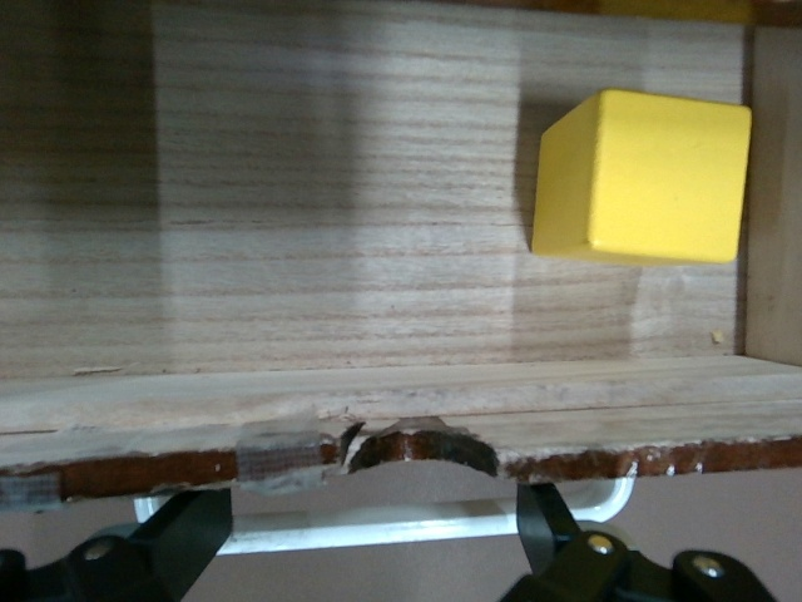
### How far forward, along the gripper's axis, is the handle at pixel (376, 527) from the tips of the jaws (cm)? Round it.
1 centimetre or so.

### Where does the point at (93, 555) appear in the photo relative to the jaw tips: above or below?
In the photo, the point at (93, 555) is below the jaw tips.

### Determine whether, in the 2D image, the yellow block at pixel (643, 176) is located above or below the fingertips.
In the 2D image, the yellow block at pixel (643, 176) is above the fingertips.

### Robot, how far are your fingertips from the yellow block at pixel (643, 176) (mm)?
I estimate 133 millimetres.

